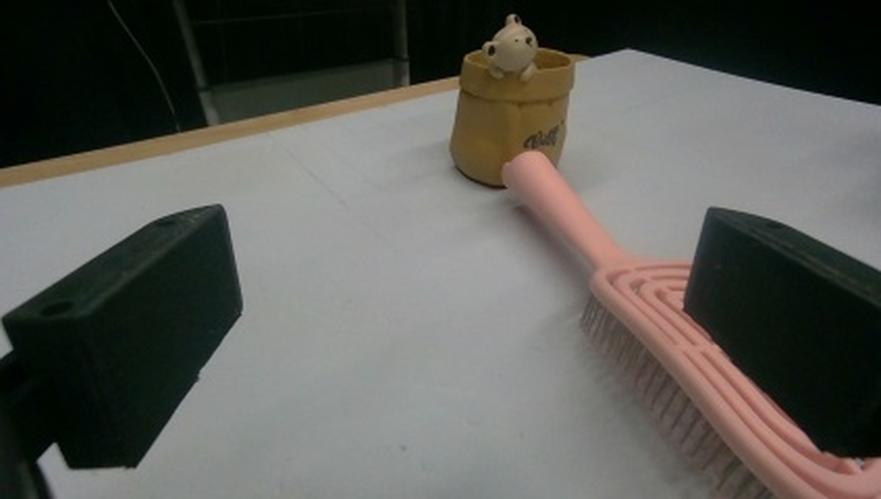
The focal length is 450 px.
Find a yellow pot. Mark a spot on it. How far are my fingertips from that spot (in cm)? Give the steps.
Where the fingertips would meet: pixel (460, 230), depth ≈ 10.8 cm
Yellow pot: pixel (514, 117), depth ≈ 28.7 cm
Ahead = object depth − fingertip depth = 28.7 − 10.8 = 17.9 cm
Right of the fingertips ≈ 4.2 cm
Down from the fingertips ≈ -8.0 cm
Straight-line distance = √(ahead² + right² + down²) = √(17.9² + 4.2² + (-8.0)²) = 20.1 cm
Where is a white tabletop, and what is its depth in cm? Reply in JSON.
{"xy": [364, 292], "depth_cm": 22.8}
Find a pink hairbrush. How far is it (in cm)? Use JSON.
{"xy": [647, 302], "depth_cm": 17.8}
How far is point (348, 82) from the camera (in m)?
1.765
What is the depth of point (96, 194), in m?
0.308
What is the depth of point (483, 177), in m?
0.312
